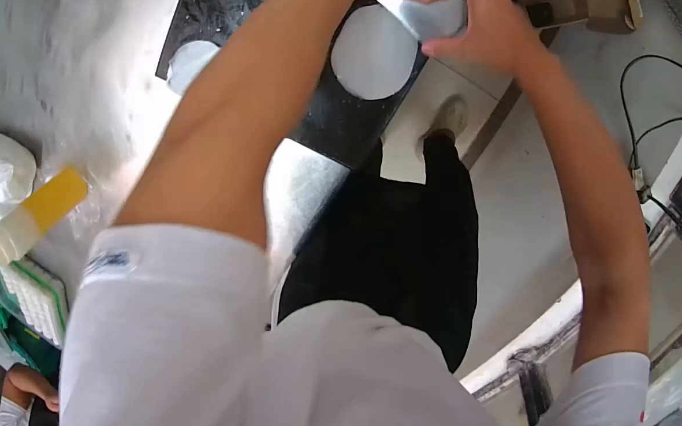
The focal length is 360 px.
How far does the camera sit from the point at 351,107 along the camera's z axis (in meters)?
0.43

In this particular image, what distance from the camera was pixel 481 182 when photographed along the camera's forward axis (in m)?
1.03

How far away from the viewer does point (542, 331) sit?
2.259ft

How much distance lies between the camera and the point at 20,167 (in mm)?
456

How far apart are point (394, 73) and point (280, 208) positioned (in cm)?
26.9

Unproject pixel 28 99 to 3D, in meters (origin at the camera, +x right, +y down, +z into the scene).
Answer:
(-0.586, -0.205, 0.448)

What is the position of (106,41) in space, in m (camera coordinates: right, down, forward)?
(-0.345, -0.252, 0.398)

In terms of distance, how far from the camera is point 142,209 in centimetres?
15.4

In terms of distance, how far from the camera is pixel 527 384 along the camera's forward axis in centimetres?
69.8

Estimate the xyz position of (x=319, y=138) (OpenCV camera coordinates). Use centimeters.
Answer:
(-2.7, -9.7, 45.3)

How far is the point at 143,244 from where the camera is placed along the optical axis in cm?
13.2

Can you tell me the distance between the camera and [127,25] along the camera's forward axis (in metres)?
0.39

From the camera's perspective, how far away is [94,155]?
502 millimetres
